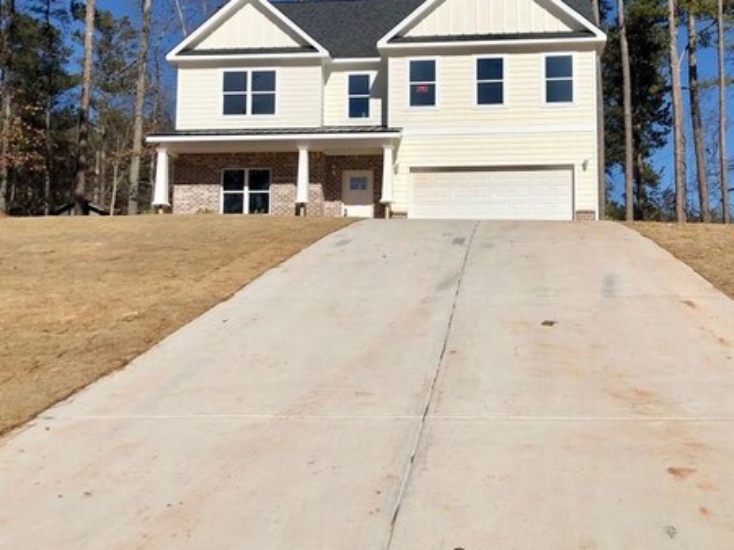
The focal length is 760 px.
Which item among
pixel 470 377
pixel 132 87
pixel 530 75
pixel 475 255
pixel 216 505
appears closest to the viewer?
pixel 216 505

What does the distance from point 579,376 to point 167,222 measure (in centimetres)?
1089

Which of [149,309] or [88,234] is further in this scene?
[88,234]

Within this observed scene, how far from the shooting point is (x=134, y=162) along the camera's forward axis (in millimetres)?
29573

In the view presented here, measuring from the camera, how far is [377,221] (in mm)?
15624

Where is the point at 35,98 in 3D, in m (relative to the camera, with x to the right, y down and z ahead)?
(-18.73, -9.99, 43.66)

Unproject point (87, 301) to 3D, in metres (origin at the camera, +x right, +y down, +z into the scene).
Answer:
(-3.12, 0.28, 8.71)

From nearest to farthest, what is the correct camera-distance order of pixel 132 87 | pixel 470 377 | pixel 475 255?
pixel 470 377 < pixel 475 255 < pixel 132 87

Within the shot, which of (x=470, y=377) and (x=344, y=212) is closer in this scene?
(x=470, y=377)

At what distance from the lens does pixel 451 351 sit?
6551mm

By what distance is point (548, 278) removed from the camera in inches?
361

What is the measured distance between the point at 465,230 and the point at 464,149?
7299 mm

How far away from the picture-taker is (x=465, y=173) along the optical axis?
20.3m

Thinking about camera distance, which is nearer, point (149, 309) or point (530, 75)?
point (149, 309)

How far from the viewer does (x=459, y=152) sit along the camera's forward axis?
20.1m

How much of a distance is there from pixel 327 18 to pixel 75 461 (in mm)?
21600

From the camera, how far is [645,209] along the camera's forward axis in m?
37.1

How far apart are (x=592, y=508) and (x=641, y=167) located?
3541cm

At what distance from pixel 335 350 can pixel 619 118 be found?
104 ft

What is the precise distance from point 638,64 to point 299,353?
3110cm

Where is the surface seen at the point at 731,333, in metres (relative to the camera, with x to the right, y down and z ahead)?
(3.30, 0.53, 6.74)

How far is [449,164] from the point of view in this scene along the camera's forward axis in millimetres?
20184

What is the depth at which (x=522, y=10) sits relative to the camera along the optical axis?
20.4 metres
